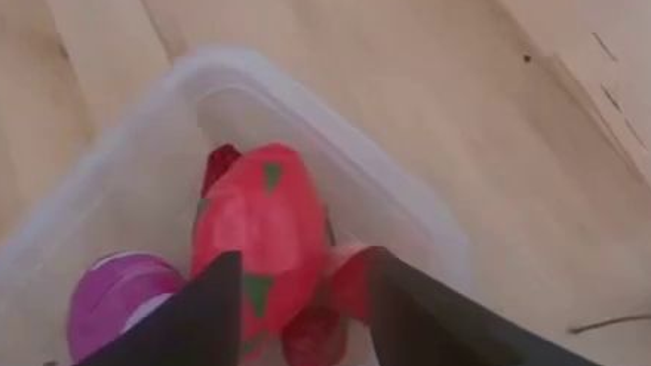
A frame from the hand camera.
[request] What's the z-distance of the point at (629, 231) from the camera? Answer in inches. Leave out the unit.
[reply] 7.4
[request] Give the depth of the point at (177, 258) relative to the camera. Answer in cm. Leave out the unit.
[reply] 19.9
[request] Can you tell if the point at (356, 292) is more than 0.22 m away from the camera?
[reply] no
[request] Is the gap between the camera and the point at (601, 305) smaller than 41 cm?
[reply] yes
